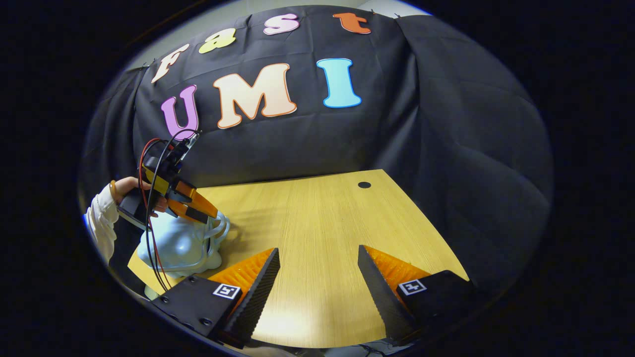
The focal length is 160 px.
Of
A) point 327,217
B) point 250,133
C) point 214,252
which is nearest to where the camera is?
point 214,252

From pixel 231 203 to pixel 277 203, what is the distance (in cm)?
21.8

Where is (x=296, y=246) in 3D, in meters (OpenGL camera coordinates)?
(-0.054, -0.188, -0.392)

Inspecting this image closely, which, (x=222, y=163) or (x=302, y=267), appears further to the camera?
(x=222, y=163)

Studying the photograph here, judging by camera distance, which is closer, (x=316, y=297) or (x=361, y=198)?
(x=316, y=297)

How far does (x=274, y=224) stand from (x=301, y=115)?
1.645 feet

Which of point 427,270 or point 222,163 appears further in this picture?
point 222,163

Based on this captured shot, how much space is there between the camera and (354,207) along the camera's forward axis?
51.4 centimetres

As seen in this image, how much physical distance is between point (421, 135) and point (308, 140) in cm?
61.9

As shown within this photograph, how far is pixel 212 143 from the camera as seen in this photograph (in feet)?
2.080

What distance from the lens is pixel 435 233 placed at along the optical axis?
338mm

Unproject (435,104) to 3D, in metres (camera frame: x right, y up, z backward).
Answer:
(0.591, 0.451, -0.527)

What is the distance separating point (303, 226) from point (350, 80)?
0.706 m

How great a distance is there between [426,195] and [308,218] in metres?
0.696

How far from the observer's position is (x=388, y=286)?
7.1 cm

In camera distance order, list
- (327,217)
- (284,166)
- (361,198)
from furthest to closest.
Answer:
(284,166) → (361,198) → (327,217)

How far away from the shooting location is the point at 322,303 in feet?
0.753

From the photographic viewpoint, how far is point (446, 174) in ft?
1.913

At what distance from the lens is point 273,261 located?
0.124 m

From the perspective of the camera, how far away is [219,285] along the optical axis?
0.061 metres

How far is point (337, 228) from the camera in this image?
1.429 ft

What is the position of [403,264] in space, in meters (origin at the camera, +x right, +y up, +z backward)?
(0.068, -0.071, -0.096)

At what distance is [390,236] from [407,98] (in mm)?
753
